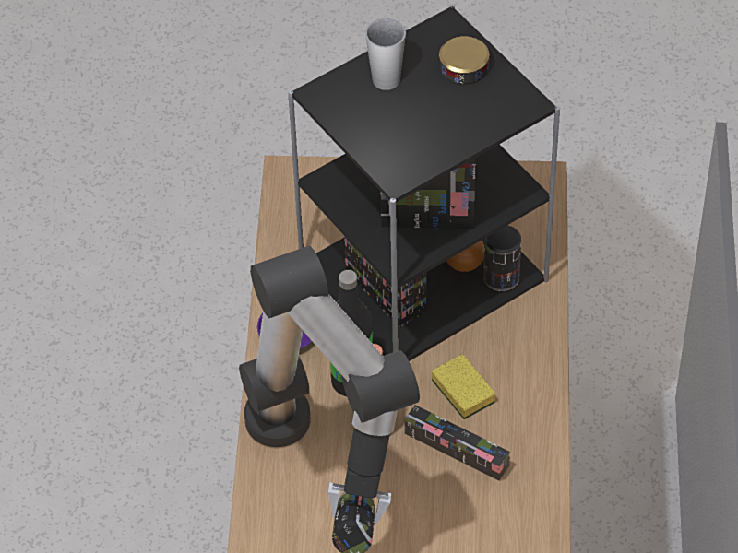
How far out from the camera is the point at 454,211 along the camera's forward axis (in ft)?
13.315

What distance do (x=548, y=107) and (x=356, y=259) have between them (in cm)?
51.4

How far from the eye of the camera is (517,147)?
5.580 m

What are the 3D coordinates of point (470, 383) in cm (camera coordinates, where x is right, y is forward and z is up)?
(18.0, 415.2, -19.0)

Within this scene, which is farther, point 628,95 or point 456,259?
point 628,95

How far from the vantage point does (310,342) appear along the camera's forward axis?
4220 mm

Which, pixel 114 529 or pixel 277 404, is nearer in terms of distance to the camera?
pixel 277 404

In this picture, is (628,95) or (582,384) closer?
(582,384)

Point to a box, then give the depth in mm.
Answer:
(457, 442), 4056 mm

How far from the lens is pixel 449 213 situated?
4063 mm

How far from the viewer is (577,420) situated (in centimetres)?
509.5

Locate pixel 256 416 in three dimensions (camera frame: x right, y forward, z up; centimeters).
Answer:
(-19.6, 411.2, -24.5)

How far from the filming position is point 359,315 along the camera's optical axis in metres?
4.017

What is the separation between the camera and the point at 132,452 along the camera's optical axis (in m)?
5.067

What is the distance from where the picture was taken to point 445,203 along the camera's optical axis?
13.260 feet

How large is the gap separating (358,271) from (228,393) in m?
0.960

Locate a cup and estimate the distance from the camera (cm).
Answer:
[386, 52], 389.8 cm

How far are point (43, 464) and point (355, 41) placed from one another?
4.609 feet

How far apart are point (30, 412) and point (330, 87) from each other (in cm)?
146.6
